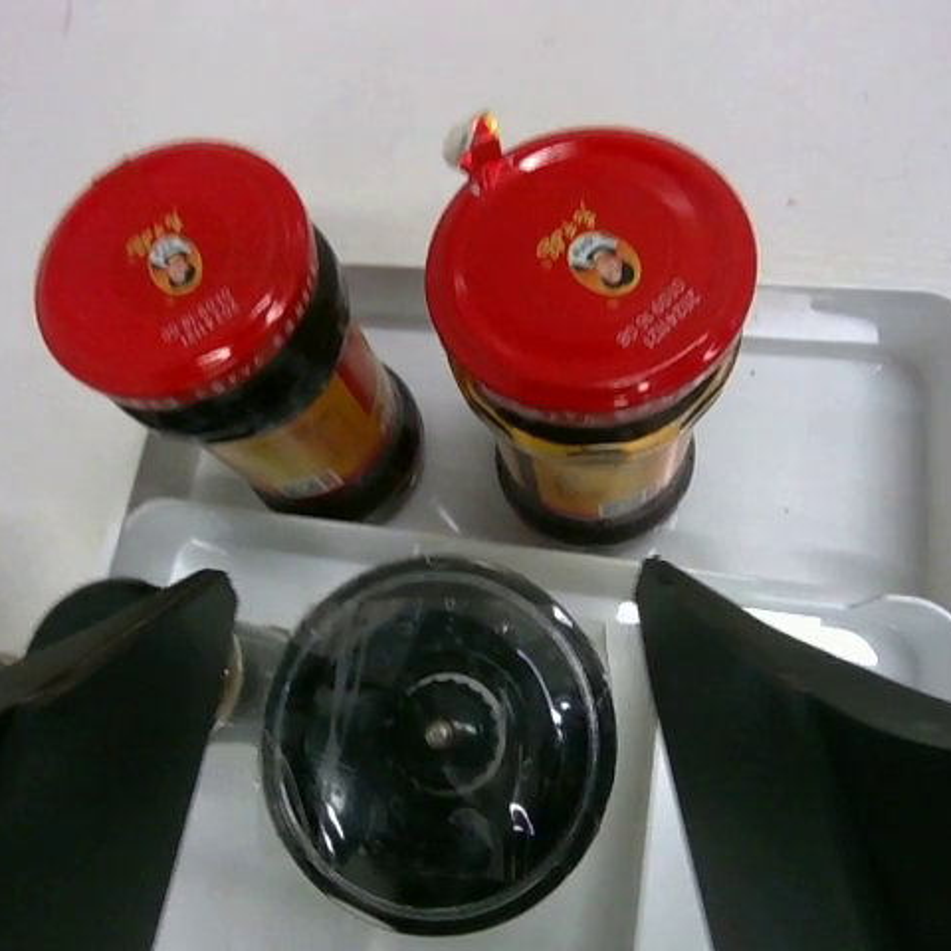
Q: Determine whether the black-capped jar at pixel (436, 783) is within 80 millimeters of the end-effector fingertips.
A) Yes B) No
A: A
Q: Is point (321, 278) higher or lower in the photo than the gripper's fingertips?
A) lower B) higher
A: B
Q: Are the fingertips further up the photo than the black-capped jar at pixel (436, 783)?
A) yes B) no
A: A
